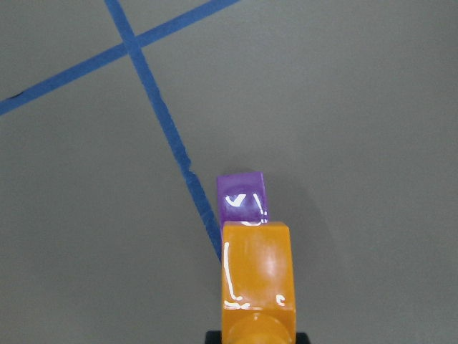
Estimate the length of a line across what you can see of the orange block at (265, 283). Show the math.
Real span ≈ 3.2 cm
Opposite edges: (222, 283), (293, 283)
Span in the image = 293 − 222 = 71 px
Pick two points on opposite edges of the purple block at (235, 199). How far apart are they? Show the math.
Real span ≈ 3.2 cm
Opposite edges: (217, 202), (266, 196)
Span in the image = √((266 − 217)² + (202 − 196)²) = 49 px
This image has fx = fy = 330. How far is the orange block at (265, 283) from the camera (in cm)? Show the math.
Depth = focal length × real span / span in the image = 330 × 3.2 / 71 = 14.9 cm
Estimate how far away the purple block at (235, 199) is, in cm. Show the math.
Depth = focal length × real span / span in the image = 330 × 3.2 / 49 = 21.6 cm
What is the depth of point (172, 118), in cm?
24.1
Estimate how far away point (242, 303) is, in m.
0.144
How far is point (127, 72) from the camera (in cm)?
24.5
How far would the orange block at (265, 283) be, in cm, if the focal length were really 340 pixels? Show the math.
Depth = focal length × real span / span in the image = 340 × 3.2 / 71 = 15.3 cm
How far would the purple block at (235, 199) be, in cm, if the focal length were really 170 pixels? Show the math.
Depth = focal length × real span / span in the image = 170 × 3.2 / 49 = 11.1 cm
